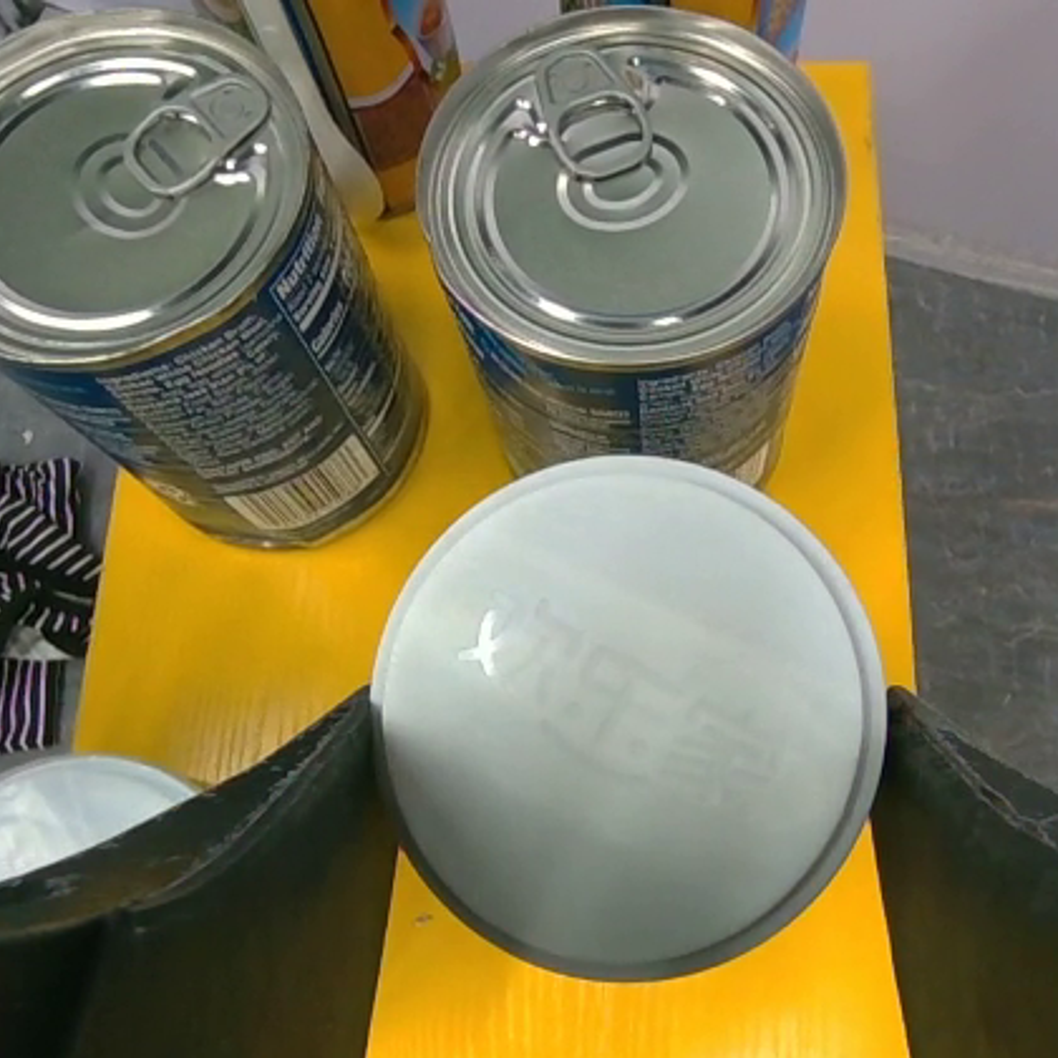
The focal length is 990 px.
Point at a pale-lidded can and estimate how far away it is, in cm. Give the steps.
Position in the image: (114, 215)
Opposite edges: (65, 418), (299, 118)
Size in pixels = sqrt((299 - 65)**2 + (418 - 118)**2) = 380 px
Real size ~ 8.0 cm
Depth = focal length * real size / size in pixels = 990 * 8.0 / 380 = 20.8 cm
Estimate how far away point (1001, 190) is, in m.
0.646
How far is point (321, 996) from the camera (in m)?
0.104
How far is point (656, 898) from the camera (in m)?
0.119
